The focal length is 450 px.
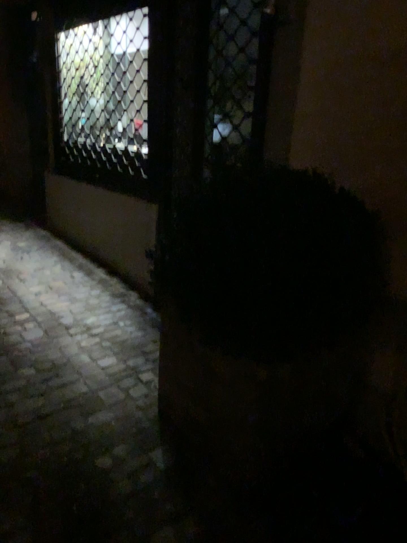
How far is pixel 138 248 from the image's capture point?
3.17m

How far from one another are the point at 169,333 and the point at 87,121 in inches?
97.6

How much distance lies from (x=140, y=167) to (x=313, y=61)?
1.50 metres

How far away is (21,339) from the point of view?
2465 mm

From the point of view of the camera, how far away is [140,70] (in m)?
2.82

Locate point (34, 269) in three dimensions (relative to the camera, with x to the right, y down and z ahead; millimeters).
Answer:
(-1258, 29, 3332)

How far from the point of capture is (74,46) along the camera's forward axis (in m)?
3.53

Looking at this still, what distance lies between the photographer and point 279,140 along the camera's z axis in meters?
2.08

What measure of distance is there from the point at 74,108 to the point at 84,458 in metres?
2.89

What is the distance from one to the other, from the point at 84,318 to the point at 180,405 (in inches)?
46.3

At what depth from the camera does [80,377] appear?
2170 mm

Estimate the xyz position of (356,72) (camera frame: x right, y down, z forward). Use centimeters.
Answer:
(59, -74, 171)

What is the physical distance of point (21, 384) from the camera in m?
2.10

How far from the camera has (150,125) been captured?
2812 millimetres

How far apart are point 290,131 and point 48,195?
3.06m

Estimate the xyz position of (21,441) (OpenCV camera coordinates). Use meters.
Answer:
(-0.72, 0.69, 1.76)

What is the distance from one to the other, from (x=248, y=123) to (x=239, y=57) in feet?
1.09

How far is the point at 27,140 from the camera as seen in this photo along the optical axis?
425cm
